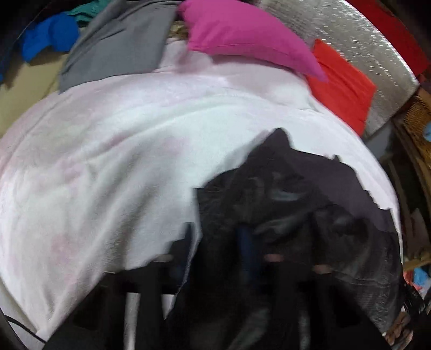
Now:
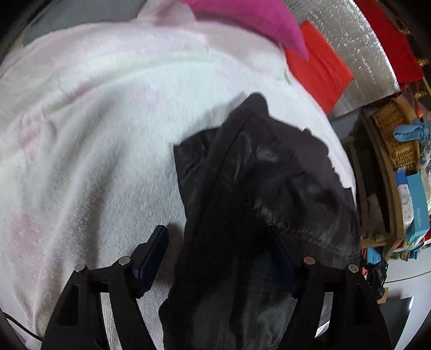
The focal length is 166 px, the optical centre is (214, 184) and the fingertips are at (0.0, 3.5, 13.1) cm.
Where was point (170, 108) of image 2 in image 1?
[194, 154]
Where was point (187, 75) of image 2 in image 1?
[209, 120]
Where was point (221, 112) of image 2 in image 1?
[243, 153]
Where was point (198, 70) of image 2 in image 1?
[219, 114]
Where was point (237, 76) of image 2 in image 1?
[260, 113]
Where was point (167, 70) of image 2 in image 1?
[190, 118]
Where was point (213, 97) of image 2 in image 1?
[235, 139]
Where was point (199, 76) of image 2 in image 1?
[221, 120]
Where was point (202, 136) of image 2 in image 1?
[221, 177]
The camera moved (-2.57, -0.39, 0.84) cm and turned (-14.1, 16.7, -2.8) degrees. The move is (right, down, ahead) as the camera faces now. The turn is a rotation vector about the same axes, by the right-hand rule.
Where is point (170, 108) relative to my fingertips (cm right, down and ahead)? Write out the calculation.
Same point in image 1: (194, 154)
Lens distortion: too large to triangulate
Estimated depth: about 14.1 cm
Right of the camera: about -4.2 cm
Down from the camera: about -7.2 cm
Offset = (right, down, depth) - fingertips = (-4.2, -7.2, 14.1) - (0.0, 3.5, 13.1) = (-4.2, -10.7, 1.0) cm
Between the fingers? no
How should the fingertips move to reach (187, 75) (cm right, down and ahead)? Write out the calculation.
Same point in image 1: (209, 120)
Lens distortion: too large to triangulate
Estimated depth: about 16.7 cm
Right of the camera: about -3.3 cm
Down from the camera: about -13.3 cm
Offset = (right, down, depth) - fingertips = (-3.3, -13.3, 16.7) - (0.0, 3.5, 13.1) = (-3.3, -16.8, 3.6) cm
Between the fingers? no
